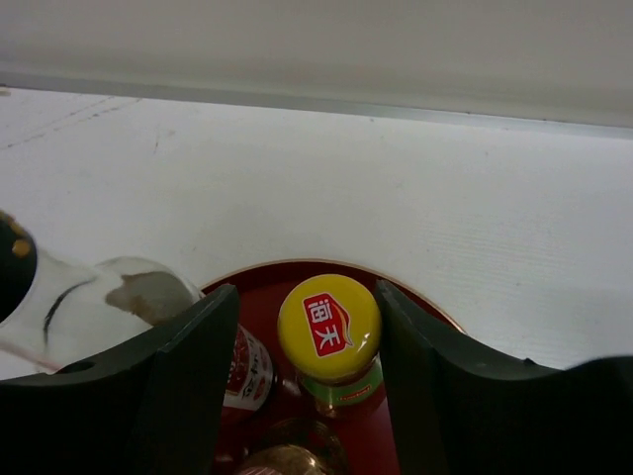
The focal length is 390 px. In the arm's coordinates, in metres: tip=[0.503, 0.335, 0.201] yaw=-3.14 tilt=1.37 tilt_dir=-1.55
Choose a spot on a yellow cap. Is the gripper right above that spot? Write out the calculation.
Yellow cap: at (328, 324)
Where the gripper would land: (334, 370)
Gap right in the picture ≈ 0.010 m
Gap up in the picture ≈ -0.020 m, after correcting for the viewing angle (in raw pixels, the point is above the landing spot)
Picture right, in the arm's axes = (cos(yaw), sin(yaw)) = (cos(-3.14), sin(-3.14)) = (-1.000, -0.002)
Picture up, in the arm's axes = (-sin(yaw), cos(yaw)) = (0.002, -1.000)
Move = gap right · picture right + gap up · picture up = 0.010 · (-1.000, -0.002) + (-0.020) · (0.002, -1.000) = (-0.010, 0.020) m
New position = tip + move = (0.503, 0.335) + (-0.010, 0.020) = (0.493, 0.355) m
Distance to move = √((-0.010)² + 0.020²) = 0.022 m
Lined up (within 0.02 m)? 0.022 ≥ 0.02, so no
